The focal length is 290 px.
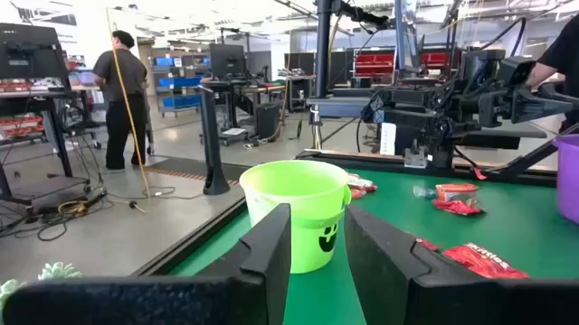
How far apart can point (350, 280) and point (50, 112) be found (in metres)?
3.261

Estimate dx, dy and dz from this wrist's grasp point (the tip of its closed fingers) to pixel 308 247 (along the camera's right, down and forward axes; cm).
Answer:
(1.1, 8.3, 25.6)

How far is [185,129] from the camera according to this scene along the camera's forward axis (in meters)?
5.397

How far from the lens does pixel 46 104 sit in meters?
2.559

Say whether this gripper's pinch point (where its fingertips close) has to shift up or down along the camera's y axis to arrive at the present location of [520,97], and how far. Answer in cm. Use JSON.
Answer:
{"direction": "up", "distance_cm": 13.7}

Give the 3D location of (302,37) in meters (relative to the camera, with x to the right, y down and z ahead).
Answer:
(0.201, -2.465, 5.616)

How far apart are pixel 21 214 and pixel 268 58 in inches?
171.21

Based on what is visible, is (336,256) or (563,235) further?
(563,235)

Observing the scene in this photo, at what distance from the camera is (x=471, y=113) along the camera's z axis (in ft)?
2.085

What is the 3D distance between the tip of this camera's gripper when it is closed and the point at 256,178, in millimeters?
331

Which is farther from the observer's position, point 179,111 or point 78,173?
point 179,111

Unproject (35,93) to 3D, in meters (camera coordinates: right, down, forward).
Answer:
(-2.073, -0.585, 2.349)

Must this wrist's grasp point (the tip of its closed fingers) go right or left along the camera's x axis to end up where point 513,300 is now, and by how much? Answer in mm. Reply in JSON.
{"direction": "right", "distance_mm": 17}

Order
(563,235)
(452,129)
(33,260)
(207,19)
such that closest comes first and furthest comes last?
1. (563,235)
2. (452,129)
3. (33,260)
4. (207,19)

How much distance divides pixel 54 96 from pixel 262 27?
395.7 cm

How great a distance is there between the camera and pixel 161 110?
5.708 meters

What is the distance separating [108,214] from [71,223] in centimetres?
25.4

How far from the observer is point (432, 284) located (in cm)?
5.4

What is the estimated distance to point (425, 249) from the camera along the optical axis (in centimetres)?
7.1

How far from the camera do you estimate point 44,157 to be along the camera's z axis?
12.088 feet

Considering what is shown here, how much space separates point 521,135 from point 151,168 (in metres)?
3.656

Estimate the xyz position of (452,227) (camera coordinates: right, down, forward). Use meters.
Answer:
(0.263, 0.102, 0.478)

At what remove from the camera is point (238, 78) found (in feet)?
14.828

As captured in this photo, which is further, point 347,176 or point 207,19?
point 207,19

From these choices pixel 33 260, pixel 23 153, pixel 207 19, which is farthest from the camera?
pixel 207 19

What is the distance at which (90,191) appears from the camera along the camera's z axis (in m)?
2.807

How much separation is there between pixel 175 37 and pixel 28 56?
11.536 ft
